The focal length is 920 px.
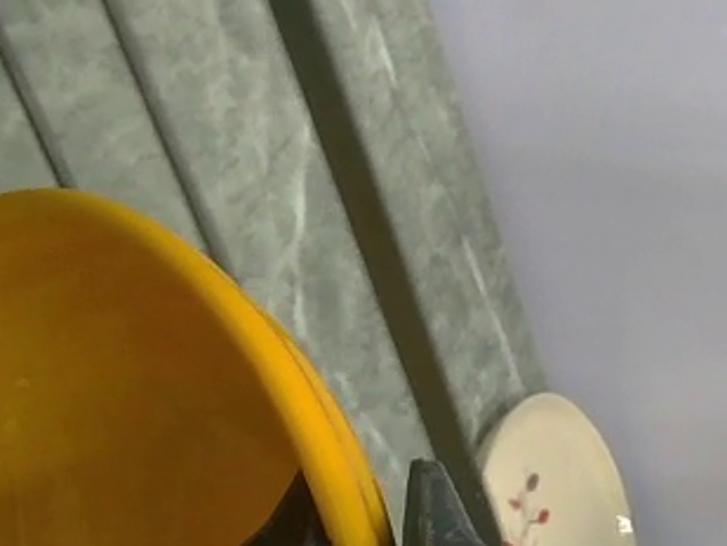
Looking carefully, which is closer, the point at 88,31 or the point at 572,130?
the point at 88,31

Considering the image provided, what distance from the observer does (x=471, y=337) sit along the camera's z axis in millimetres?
442

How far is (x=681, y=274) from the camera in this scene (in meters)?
0.491

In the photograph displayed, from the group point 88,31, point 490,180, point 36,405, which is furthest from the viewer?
point 490,180

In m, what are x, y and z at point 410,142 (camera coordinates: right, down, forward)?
(0.022, -0.059, 0.429)

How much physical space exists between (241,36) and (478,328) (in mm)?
184

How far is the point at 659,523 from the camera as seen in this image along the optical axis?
0.552m

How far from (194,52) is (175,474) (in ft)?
0.613

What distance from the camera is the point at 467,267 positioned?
45.3cm

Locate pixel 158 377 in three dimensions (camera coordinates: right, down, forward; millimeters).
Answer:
(-36, 19, 167)

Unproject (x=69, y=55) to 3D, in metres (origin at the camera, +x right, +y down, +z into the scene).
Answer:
(-0.084, -0.061, 0.276)

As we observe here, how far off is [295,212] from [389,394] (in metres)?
0.084

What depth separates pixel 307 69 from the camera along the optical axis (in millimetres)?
176

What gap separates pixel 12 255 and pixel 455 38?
389mm

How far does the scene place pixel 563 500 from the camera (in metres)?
0.475

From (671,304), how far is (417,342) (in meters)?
0.349

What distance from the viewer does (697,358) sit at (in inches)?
19.79

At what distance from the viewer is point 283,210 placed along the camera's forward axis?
0.344 meters

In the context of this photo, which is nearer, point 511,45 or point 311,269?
point 311,269

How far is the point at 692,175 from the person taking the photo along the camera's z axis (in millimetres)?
471

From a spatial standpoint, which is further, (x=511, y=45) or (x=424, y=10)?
(x=511, y=45)

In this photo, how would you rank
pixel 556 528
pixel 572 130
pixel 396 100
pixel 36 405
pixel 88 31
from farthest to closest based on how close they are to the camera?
1. pixel 572 130
2. pixel 556 528
3. pixel 396 100
4. pixel 88 31
5. pixel 36 405

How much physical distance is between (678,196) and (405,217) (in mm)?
161
